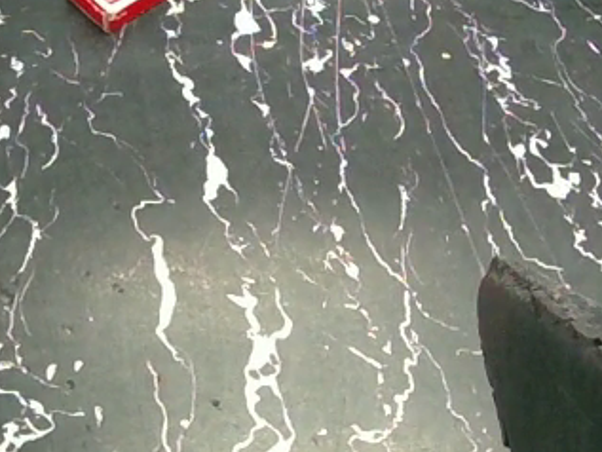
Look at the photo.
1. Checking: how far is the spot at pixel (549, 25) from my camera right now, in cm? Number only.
52.6
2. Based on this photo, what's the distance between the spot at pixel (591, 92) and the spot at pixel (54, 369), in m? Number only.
0.351
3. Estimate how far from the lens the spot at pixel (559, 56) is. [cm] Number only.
51.5
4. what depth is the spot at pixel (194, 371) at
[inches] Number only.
14.6
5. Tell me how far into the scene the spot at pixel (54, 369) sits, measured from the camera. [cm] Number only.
35.8
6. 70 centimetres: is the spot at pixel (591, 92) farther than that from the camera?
no
